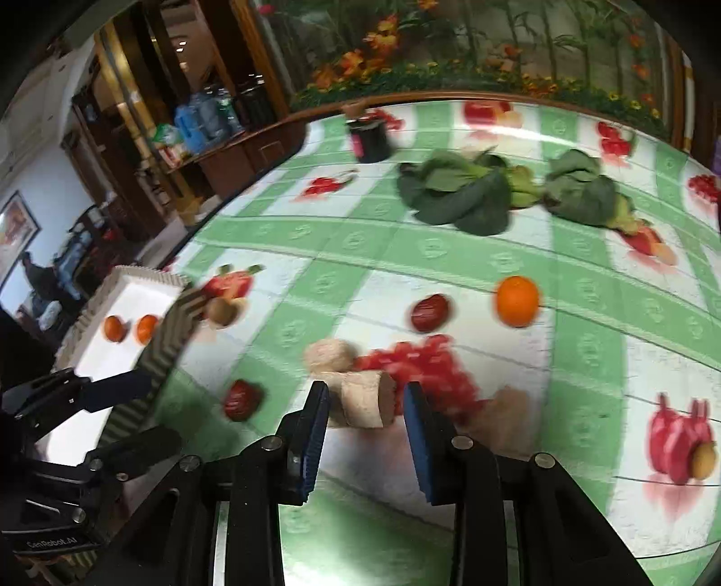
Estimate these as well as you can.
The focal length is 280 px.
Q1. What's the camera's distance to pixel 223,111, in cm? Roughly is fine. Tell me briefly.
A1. About 106 cm.

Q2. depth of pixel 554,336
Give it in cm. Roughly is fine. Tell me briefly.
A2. 14 cm.

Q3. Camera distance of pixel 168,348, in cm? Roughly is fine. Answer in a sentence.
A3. That's 20 cm.

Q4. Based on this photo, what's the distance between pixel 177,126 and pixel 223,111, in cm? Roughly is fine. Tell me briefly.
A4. 36 cm

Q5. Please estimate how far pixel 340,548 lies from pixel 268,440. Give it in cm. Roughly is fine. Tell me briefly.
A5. ~8 cm

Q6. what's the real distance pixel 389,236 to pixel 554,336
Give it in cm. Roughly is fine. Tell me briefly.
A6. 15 cm

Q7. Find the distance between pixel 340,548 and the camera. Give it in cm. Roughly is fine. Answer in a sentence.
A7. Its depth is about 10 cm.

